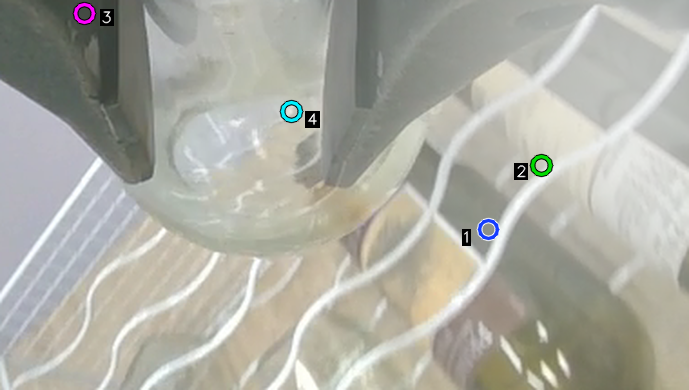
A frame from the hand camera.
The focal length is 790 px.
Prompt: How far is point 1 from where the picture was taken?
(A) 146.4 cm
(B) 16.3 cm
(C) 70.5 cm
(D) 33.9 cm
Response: D

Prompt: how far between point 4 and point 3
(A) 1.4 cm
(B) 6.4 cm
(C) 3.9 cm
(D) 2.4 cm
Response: B

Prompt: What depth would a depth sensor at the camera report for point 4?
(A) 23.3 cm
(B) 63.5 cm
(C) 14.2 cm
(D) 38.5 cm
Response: C

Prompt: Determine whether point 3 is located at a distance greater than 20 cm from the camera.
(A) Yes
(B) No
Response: B

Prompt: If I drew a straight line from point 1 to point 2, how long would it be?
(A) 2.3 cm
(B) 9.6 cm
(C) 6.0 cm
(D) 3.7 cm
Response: C

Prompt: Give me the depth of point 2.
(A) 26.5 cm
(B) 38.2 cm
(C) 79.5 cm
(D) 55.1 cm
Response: B

